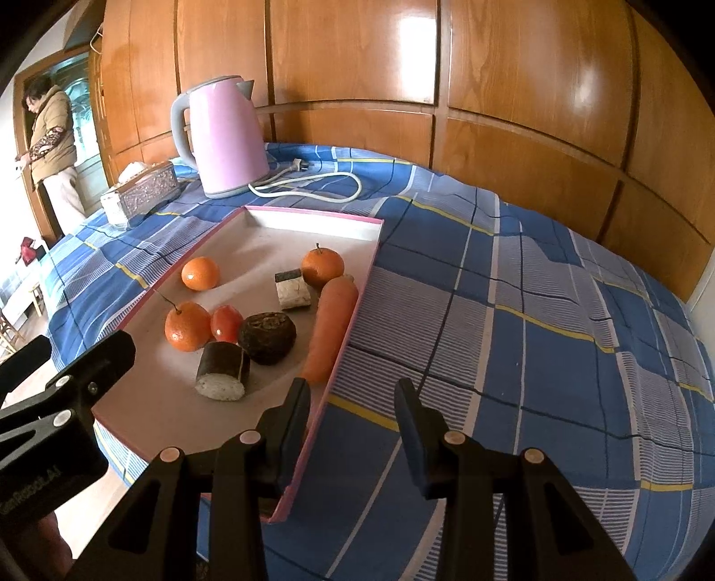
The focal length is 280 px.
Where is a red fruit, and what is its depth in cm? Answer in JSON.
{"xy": [227, 319], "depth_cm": 18.7}
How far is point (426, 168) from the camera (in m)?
0.454
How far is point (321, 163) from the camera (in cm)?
53.5
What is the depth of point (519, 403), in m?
0.167
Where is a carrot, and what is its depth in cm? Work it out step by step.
Location: (338, 297)
Opposite edges: (309, 344), (338, 354)
Span in pixels = sqrt((338 - 309)^2 + (354 - 344)^2) = 31 px
Real span: about 2.1 cm
Distance = focal length * real span / span in pixels = 280 * 2.1 / 31 = 19.0 cm
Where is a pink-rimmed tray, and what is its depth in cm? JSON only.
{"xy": [152, 410], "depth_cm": 15.2}
